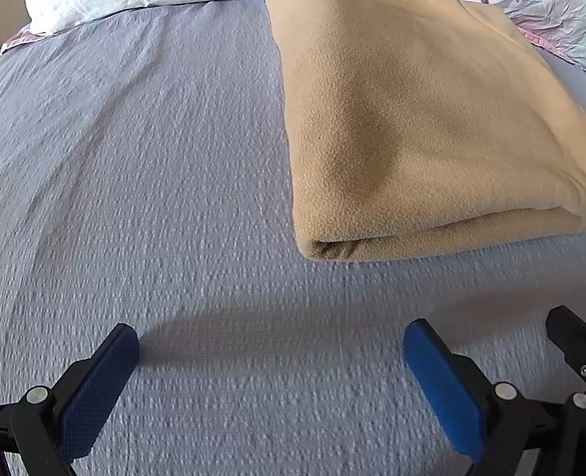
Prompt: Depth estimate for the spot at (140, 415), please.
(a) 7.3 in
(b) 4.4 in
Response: (b)

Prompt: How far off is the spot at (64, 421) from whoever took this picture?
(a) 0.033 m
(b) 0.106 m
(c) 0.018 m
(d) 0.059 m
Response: (d)

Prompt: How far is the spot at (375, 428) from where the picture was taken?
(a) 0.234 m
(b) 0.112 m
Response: (b)

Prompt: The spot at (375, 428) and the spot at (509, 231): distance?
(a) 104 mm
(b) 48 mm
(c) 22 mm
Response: (a)

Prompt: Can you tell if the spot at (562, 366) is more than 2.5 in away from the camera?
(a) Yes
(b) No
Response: (a)

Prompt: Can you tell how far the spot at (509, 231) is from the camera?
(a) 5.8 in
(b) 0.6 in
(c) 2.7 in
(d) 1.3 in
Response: (a)

